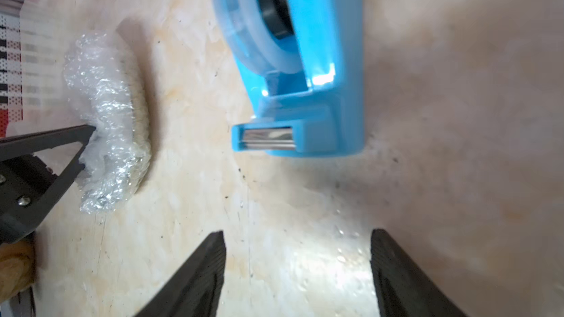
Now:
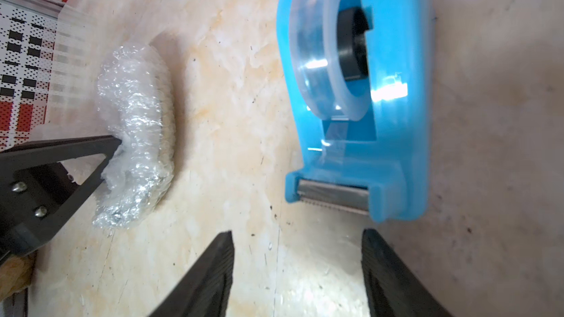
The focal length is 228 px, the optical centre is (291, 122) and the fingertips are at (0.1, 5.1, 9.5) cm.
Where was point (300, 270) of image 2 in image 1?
[268, 219]
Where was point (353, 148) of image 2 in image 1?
[291, 99]
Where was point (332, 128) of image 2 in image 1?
[272, 84]
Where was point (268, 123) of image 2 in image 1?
[231, 94]
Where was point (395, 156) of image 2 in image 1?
[325, 101]
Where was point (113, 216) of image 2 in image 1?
[98, 200]
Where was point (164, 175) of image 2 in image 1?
[141, 155]
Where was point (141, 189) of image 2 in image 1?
[120, 170]
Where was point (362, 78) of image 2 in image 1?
[290, 34]
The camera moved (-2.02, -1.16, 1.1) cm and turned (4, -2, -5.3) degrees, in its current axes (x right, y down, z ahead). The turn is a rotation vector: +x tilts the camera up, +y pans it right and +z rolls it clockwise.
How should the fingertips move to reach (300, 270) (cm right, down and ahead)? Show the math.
Match in image 1: (268, 219)
Lens distortion: small
Without the rotation = (268, 219) rotated by (-4, 2, 5.3) degrees = (266, 236)
Shift in x = 266 − 300 = -34 px
Pixels from centre = 266 − 291 = -25 px
Depth = (focal length × move right − pixels from centre × move ahead) / shift = (228 × (-2.02) − (-25) × 1.1) / (-34) = (-460.56 − (-27.5)) / (-34) = -433.06 / (-34) = 12.7 cm
Right of the camera ≈ 0.5 cm
Down from the camera ≈ 7.7 cm
Offset = (right, down, depth) − fingertips = (0.5, 7.7, 12.7) − (0.1, 5.1, 9.5) = (0.4, 2.6, 3.2) cm
Between the fingers? no
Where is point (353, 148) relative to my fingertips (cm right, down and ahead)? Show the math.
Match in image 1: (291, 99)
Lens distortion: small
Without the rotation = (291, 99) rotated by (-4, 2, 5.3) degrees = (300, 115)
Shift in x = 300 − 353 = -53 px
Pixels from centre = 300 − 291 = 9 px
Depth = (focal length × move right − pixels from centre × move ahead) / shift = (228 × (-2.02) − 9 × 1.1) / (-53) = (-460.56 − 9.9) / (-53) = -470.46 / (-53) = 8.9 cm
Right of the camera = (x − centre x) × depth / focal length = (353 − 291) × 8.9 / 228 = 2.4 cm
Down from the camera = (y − centre y) × depth / focal length = (148 − 122) × 8.9 / 228 = 1.0 cm
Offset = (right, down, depth) − fingertips = (2.4, 1.0, 8.9) − (0.1, 5.1, 9.5) = (2.3, -4.1, -0.6) cm
Between the fingers? no
